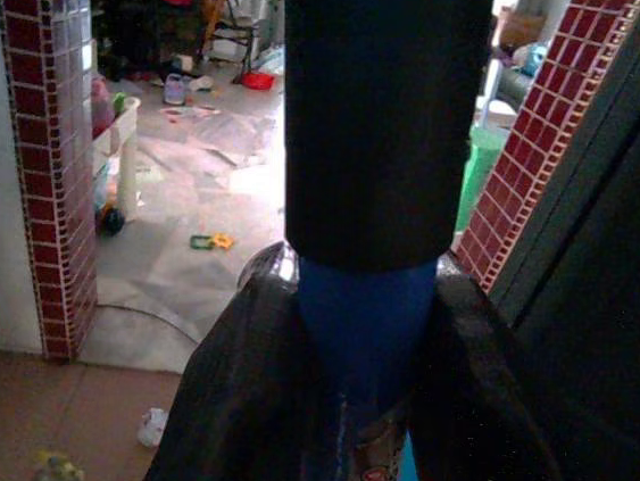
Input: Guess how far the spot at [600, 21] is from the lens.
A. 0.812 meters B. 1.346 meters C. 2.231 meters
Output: A
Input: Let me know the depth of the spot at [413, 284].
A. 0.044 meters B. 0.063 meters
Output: B
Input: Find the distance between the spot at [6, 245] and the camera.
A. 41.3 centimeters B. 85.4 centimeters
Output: B
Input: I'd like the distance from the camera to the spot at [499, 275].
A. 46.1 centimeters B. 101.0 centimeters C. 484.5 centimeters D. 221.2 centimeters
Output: B
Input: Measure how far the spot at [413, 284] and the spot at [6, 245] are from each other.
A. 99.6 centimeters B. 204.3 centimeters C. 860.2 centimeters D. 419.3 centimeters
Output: A
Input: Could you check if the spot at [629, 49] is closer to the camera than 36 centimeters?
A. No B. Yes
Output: A
